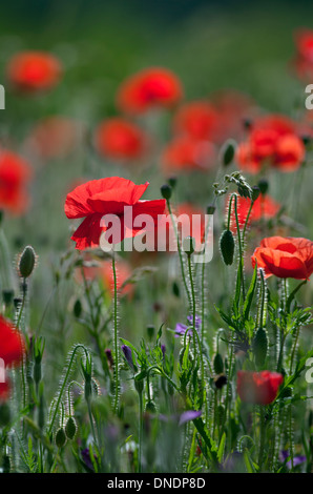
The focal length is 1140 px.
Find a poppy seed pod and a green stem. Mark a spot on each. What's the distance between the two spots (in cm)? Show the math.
Poppy seed pod: at (227, 247), depth ~ 70.0 cm
Green stem: at (115, 336), depth ~ 69.6 cm
Gap across the image ~ 8.8 cm
Depth gap = 70.0 - 69.6 = 0.4 cm
Total distance = sqrt(gap across the image**2 + depth gap**2) = sqrt(8.8**2 + 0.4**2) = 8.8 cm
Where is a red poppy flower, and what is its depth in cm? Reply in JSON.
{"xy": [108, 204], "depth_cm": 68.5}
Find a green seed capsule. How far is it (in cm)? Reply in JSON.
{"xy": [259, 347], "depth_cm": 66.8}
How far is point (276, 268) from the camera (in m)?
0.69
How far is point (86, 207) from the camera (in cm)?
69.7
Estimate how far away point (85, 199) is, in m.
0.69
